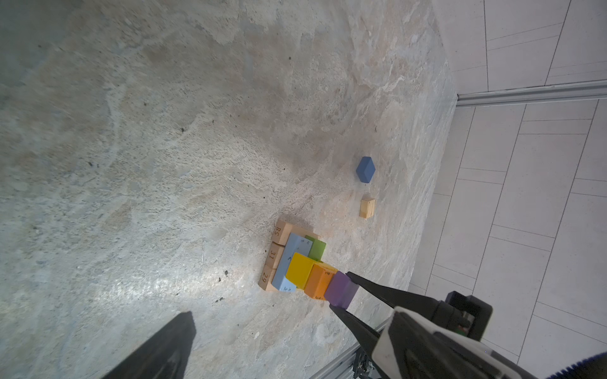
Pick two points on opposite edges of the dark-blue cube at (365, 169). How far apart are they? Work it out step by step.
True size ≈ 3.7 cm
Edge pixels: (360, 180), (371, 159)
Apparent size = √((371 − 360)² + (180 − 159)²) = 24 px
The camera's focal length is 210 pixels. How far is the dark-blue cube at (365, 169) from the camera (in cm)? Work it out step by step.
Distance = focal length × true size ÷ apparent size = 210 × 3.7 ÷ 24 = 32.4 cm
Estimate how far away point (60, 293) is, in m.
0.133
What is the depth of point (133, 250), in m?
0.157
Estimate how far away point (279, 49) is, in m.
0.208
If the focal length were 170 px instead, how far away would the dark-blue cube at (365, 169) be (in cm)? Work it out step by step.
Distance = focal length × true size ÷ apparent size = 170 × 3.7 ÷ 24 = 26.2 cm
